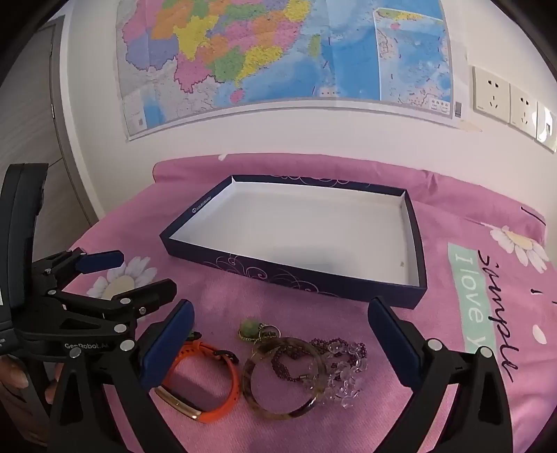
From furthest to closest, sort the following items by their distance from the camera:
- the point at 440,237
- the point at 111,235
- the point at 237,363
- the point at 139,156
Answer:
1. the point at 139,156
2. the point at 111,235
3. the point at 440,237
4. the point at 237,363

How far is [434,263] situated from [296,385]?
0.197m

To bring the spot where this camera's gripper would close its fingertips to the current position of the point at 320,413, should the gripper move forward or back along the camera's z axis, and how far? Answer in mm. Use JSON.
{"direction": "back", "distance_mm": 20}

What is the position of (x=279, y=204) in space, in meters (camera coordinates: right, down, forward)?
(0.000, -0.056, 0.322)

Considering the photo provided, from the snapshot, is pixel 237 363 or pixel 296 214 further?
pixel 296 214

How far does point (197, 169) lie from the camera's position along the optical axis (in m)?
0.489

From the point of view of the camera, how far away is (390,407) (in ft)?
0.331

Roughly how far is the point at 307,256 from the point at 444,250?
0.178m

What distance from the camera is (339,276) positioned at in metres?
0.168

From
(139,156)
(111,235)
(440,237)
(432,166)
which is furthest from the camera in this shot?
(139,156)

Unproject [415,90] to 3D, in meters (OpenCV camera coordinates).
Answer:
(0.224, -0.249, 0.232)

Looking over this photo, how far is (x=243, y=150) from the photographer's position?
0.442m

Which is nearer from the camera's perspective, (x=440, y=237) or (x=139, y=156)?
(x=440, y=237)

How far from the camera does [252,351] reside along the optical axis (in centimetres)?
15.0

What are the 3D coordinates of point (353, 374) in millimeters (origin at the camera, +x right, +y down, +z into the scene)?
(54, 98, 128)

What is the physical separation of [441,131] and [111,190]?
1309 mm

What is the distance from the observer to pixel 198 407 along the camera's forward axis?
11.5cm

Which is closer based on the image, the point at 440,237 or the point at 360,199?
the point at 440,237

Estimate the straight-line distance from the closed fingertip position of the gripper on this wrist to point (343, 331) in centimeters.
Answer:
7.1

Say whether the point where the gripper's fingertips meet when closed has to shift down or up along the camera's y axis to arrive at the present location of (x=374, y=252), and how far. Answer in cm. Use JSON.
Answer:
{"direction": "up", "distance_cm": 2.3}

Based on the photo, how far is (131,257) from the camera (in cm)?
26.4

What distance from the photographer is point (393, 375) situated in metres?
0.121

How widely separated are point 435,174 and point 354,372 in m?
0.351

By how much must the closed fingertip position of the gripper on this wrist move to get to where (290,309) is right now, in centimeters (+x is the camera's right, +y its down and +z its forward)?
(0.9, 2.4, 5.4)

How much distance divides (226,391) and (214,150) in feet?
1.614

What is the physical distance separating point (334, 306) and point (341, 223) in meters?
0.125

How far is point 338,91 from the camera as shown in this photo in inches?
11.55
